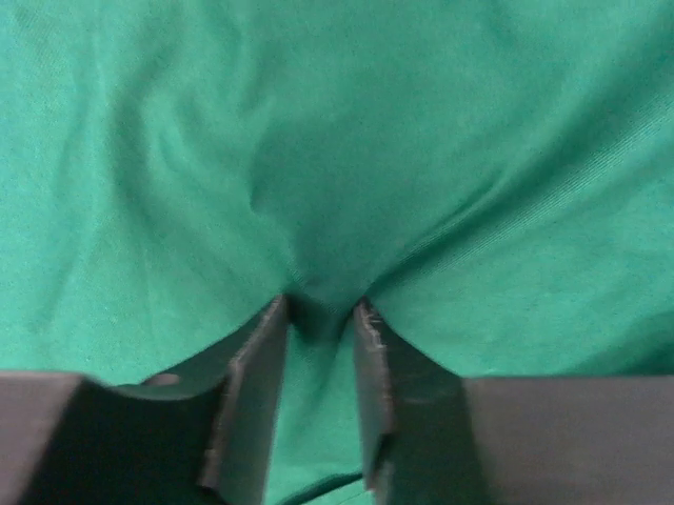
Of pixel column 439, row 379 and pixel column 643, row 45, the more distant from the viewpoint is pixel column 643, row 45.
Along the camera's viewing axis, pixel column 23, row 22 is 4.3 inches out.
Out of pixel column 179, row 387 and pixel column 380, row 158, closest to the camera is pixel column 179, row 387.
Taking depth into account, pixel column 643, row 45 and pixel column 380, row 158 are 3.0 inches apart.
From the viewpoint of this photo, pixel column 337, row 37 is 4.4 inches away.
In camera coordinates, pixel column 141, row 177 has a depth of 5.1 inches.
